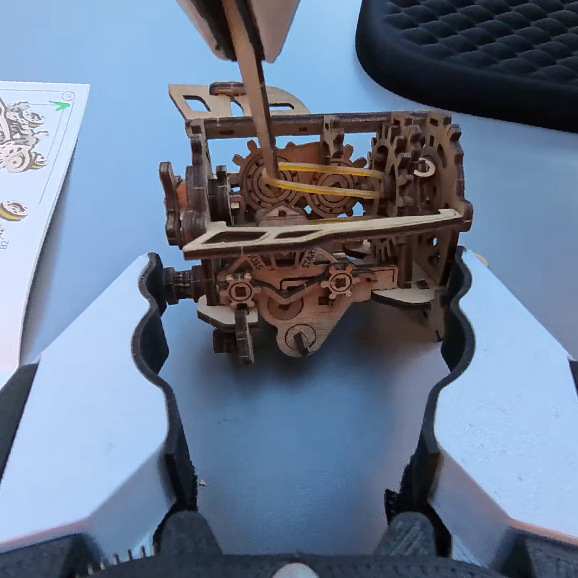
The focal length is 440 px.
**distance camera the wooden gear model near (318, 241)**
10.8 centimeters.

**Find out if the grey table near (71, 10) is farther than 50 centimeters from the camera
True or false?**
False.

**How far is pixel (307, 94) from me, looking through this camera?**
23.5 centimeters.

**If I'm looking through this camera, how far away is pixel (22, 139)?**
21.0 centimeters.

